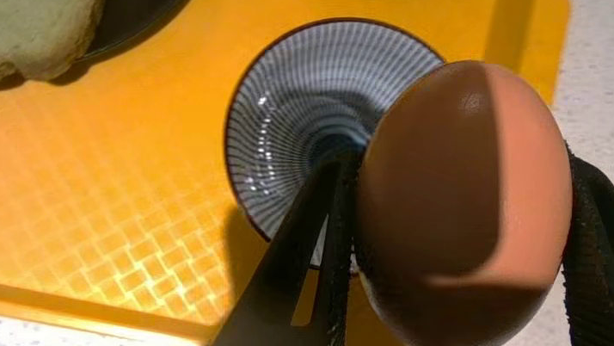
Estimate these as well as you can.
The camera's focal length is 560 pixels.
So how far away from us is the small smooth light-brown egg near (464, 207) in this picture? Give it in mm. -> Maybe 95 mm.
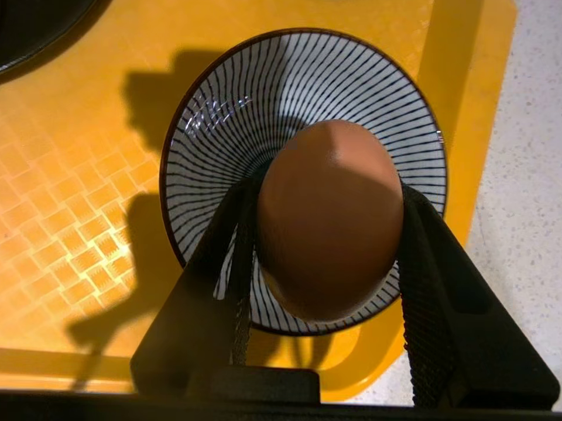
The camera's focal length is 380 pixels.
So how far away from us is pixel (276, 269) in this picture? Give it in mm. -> Maybe 110 mm.
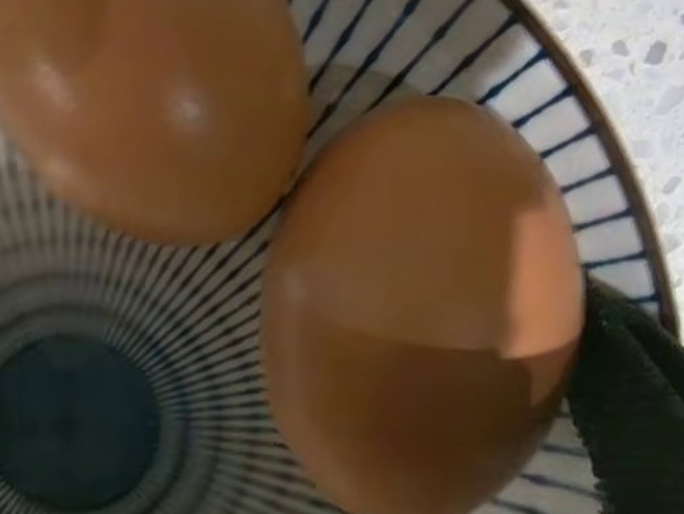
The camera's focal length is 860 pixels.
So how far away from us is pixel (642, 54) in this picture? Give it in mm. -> Maybe 162 mm.
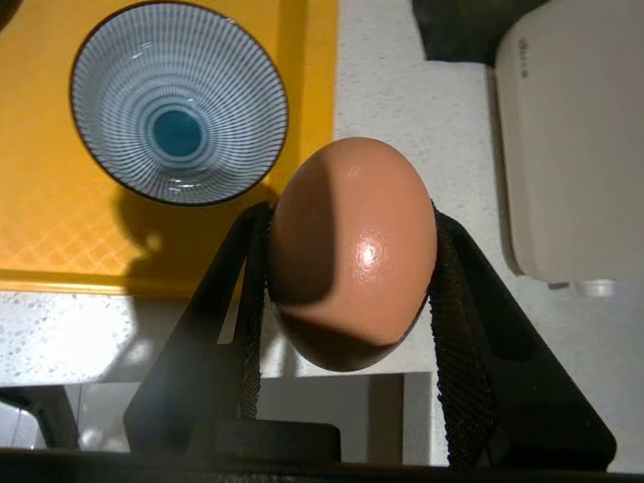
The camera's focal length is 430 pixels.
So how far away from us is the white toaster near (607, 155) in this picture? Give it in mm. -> Maybe 300 mm.
